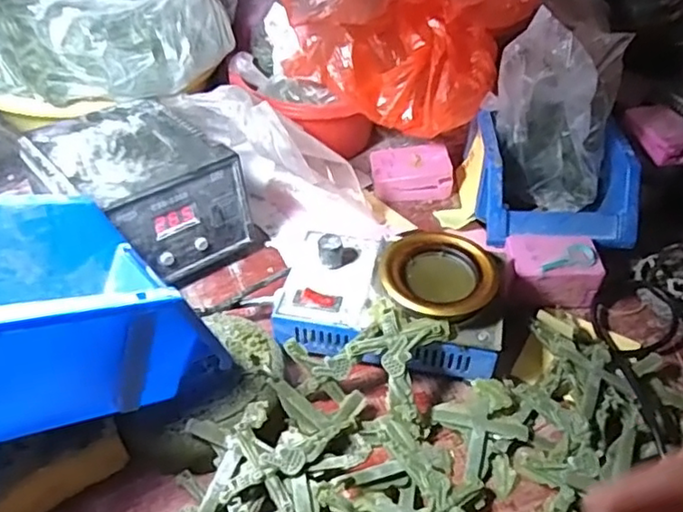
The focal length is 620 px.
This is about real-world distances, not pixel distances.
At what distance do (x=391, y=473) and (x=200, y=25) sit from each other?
391mm

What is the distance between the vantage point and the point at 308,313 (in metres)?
0.408

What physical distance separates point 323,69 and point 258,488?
1.113 feet

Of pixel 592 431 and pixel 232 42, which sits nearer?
pixel 592 431

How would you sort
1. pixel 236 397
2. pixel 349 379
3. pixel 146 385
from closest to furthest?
1. pixel 146 385
2. pixel 236 397
3. pixel 349 379

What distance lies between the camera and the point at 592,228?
48.1 centimetres

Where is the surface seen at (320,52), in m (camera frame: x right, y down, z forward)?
(-0.016, -0.167, 0.527)

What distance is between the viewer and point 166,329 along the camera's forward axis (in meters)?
0.322

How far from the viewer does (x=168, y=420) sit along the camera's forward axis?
360 mm

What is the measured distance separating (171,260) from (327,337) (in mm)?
134

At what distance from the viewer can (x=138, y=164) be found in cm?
44.8

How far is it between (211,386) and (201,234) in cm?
13.5

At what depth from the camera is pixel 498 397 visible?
387 mm

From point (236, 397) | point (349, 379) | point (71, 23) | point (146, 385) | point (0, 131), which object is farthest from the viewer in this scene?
point (0, 131)

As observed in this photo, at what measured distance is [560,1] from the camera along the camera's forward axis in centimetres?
57.7

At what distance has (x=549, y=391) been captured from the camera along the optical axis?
1.302ft

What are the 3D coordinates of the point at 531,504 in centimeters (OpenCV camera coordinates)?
(11.2, 14.7, 34.8)

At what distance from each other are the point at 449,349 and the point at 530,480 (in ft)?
0.308

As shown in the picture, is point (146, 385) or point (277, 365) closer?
point (146, 385)

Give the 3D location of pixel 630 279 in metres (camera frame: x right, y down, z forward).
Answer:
(0.235, 0.020, 0.482)

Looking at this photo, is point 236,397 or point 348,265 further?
point 348,265

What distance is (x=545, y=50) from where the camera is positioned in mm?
473

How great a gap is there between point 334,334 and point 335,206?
0.553ft
